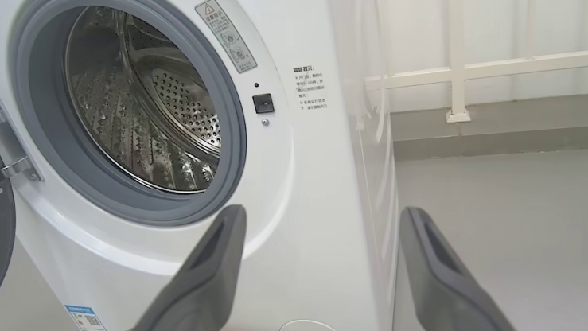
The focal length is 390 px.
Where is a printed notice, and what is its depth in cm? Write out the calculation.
Position in the image: (214, 17)
Edges: (204, 1), (250, 69)
Size in the image = sqrt((250 - 204)^2 + (69 - 1)^2) = 82 px
Physical size: about 8.1 cm
Distance from the camera = focal length * physical size / size in the image = 390 * 8.1 / 82 = 38.5 cm
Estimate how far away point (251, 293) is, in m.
0.553
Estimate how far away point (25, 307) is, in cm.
89.9
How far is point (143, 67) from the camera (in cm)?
77.2
